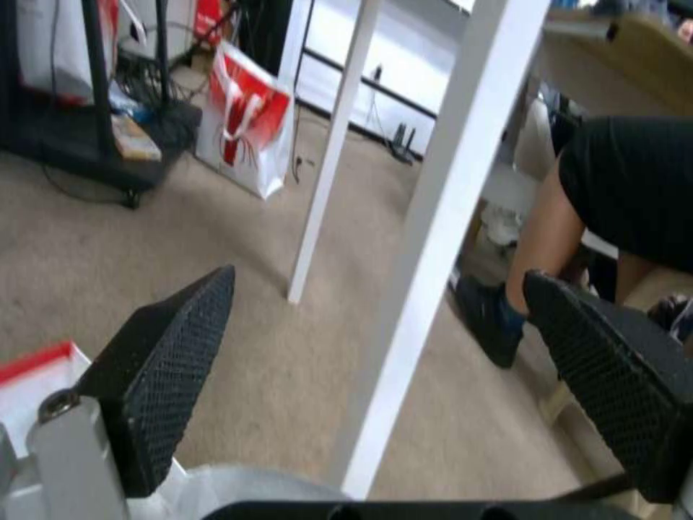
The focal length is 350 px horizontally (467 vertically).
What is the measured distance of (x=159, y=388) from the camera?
76 mm

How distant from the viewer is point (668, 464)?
0.070 meters

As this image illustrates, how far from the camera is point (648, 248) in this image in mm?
758

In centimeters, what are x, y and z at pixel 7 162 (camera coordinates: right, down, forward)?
(-81.3, -17.9, 82.6)

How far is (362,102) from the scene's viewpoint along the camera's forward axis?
2.849 meters

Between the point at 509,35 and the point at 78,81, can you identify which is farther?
the point at 78,81

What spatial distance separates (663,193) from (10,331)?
1.178m

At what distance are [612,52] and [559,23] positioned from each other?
155mm

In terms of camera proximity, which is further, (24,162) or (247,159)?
(247,159)

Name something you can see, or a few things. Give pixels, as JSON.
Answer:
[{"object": "bag", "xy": [32, 372]}]

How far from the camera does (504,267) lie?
175.0 centimetres

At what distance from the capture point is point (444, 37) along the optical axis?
2.804 m

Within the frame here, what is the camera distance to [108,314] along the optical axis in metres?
0.621

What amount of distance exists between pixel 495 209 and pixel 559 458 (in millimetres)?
837

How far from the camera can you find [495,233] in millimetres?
1478

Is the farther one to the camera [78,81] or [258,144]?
[258,144]

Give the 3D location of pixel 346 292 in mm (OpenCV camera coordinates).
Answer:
(-7, 66, 1009)

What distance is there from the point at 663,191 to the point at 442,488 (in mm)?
630
